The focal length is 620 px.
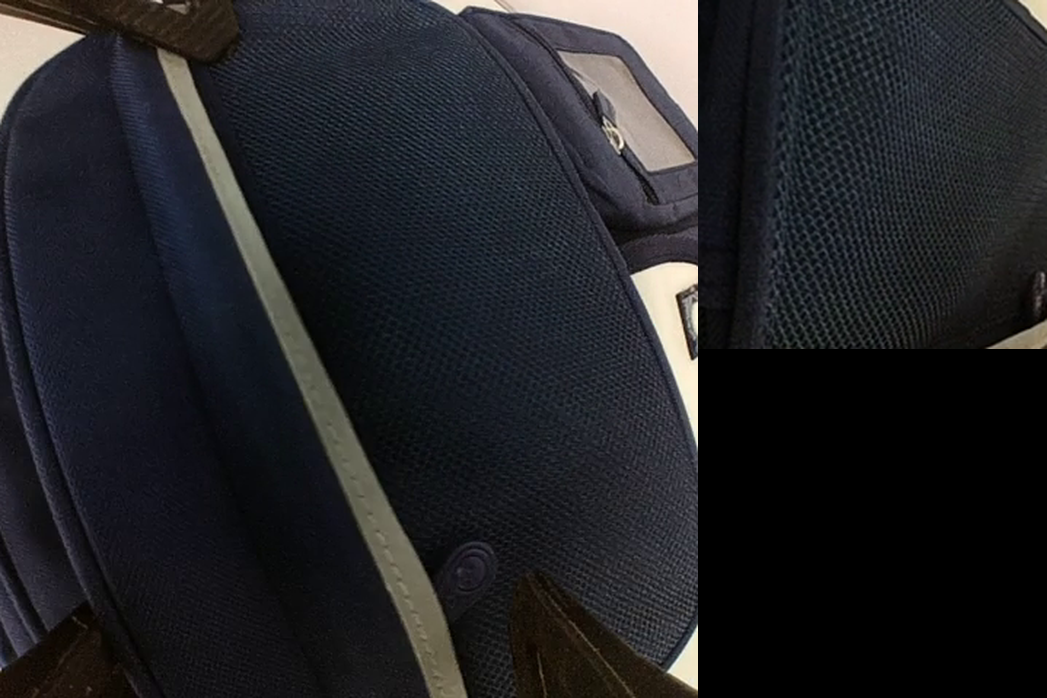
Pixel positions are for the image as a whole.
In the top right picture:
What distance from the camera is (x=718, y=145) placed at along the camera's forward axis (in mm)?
90

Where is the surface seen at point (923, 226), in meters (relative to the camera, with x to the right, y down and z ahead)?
(0.011, 0.011, 0.129)

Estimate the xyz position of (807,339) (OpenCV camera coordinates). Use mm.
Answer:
(-10, 27, 100)

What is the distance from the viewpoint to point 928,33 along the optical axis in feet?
0.40

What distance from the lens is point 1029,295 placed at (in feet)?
0.66

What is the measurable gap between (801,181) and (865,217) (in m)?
0.02

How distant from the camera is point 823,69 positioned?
0.315ft

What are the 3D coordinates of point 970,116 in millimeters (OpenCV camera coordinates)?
(23, -13, 142)

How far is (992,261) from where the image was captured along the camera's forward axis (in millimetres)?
166

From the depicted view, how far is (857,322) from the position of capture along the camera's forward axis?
11.3 centimetres

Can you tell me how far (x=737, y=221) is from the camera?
88 millimetres

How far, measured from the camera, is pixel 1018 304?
0.19 meters

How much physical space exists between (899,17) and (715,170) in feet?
0.15

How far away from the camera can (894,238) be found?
4.71 inches
